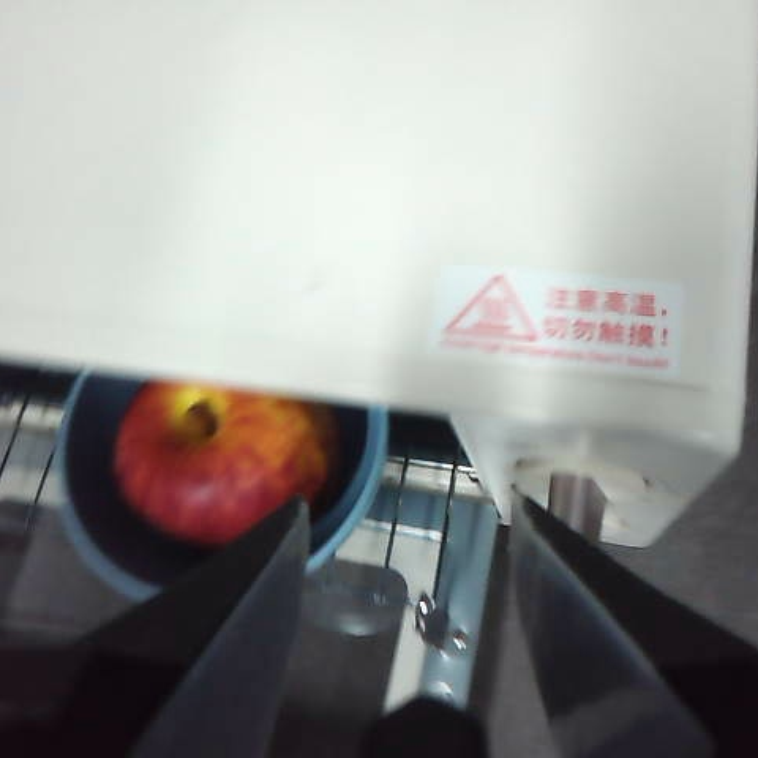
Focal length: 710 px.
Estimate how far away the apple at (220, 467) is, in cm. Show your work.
Physical size ≈ 7.5 cm
Edges: (114, 449), (326, 485)
Apparent size = √((326 - 114)² + (485 - 449)²) = 215 px
Distance from the camera = focal length · physical size / apparent size = 710 · 7.5 / 215 = 24.8 cm
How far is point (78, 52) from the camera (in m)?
0.208
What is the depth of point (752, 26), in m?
0.172
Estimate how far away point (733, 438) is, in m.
0.145
